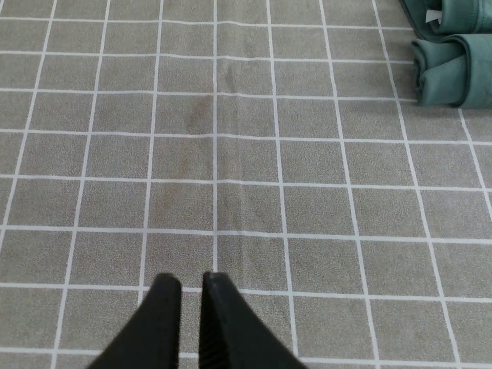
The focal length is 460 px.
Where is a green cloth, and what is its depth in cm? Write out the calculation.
Position in the image: (460, 63)
Edge pixels: (459, 35), (459, 106)
Size in pixels = 106 − 35 = 71 px
Real size ≈ 5.2 cm
Depth = focal length × real size / size in pixels = 460 × 5.2 / 71 = 33.7 cm
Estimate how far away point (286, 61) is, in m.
0.38
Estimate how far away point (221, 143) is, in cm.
34.0
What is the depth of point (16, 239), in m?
0.30
